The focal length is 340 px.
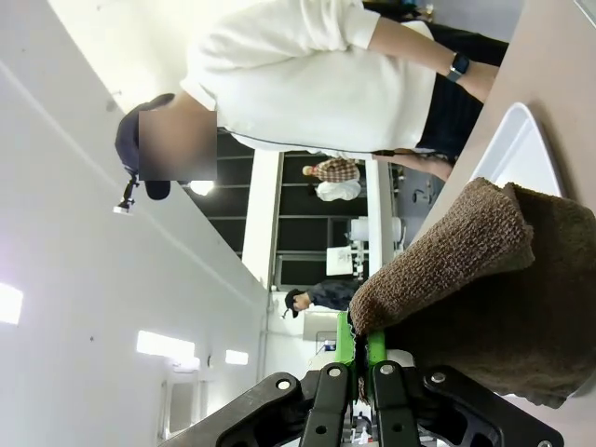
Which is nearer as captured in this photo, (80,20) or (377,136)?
(377,136)

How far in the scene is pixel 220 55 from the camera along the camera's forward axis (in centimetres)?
62.4

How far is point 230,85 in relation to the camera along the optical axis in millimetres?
682

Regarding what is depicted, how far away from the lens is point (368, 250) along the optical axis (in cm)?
526.2

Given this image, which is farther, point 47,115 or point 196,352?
point 196,352

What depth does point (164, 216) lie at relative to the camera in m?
2.942

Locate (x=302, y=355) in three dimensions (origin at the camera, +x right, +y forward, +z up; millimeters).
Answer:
(162, 5856, -2191)

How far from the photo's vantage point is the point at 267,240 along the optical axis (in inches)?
253.56

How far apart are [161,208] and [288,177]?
431.4 centimetres

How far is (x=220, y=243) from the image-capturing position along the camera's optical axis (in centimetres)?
418.5

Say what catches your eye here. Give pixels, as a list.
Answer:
- brown towel (477, 284)

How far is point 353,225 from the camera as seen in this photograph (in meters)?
5.108

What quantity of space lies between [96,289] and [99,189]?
0.684 meters

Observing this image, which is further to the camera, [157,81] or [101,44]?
[157,81]

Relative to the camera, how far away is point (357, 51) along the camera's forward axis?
2.104 ft

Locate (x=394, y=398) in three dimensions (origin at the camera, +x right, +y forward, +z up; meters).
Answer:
(0.028, 0.084, -0.046)

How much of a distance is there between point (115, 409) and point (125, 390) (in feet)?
0.581

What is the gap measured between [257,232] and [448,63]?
6.009 metres
